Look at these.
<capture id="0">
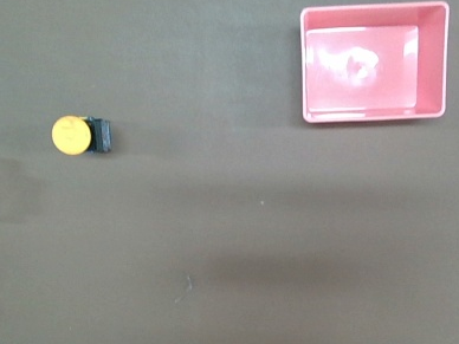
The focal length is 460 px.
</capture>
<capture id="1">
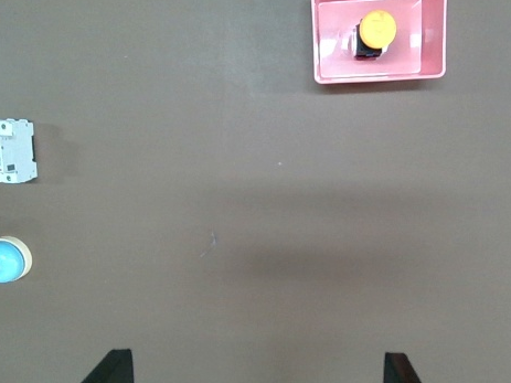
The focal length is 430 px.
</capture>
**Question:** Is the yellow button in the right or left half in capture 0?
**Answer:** left

